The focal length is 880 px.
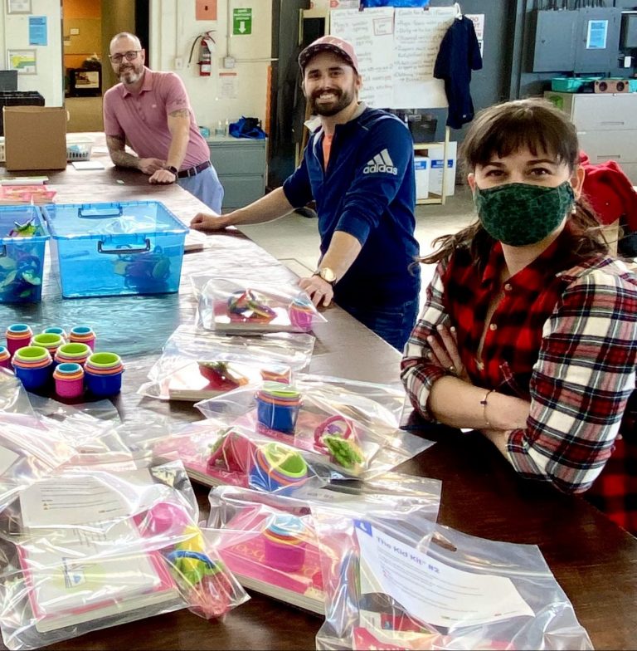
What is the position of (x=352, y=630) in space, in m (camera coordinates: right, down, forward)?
(0.04, 0.34, 0.97)

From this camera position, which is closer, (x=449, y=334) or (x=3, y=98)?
(x=449, y=334)

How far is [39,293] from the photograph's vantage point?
2164 millimetres

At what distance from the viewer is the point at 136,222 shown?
2.46m

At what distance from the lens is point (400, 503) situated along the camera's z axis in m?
1.25

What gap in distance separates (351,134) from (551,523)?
158cm

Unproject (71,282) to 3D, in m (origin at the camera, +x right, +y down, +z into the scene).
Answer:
(-0.61, -0.11, 2.19)

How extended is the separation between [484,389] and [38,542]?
769 millimetres

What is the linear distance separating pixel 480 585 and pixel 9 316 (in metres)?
1.38

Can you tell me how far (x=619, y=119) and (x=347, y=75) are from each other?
5805 millimetres

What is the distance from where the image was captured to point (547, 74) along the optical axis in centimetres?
789

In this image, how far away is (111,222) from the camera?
2.45 m

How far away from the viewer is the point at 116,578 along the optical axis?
3.37 ft

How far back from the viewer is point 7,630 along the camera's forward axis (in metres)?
0.96

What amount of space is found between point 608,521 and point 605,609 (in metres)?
0.23

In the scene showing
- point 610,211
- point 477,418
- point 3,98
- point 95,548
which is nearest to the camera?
point 95,548

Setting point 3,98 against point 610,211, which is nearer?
point 610,211

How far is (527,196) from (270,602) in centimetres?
77

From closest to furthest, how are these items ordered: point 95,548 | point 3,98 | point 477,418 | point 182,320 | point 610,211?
point 95,548 → point 477,418 → point 182,320 → point 610,211 → point 3,98

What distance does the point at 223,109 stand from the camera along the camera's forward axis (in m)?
7.21

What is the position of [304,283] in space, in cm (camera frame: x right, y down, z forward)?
(-4, -11, 226)

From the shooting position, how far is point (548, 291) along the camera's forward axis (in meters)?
1.40

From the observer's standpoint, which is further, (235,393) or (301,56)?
(301,56)
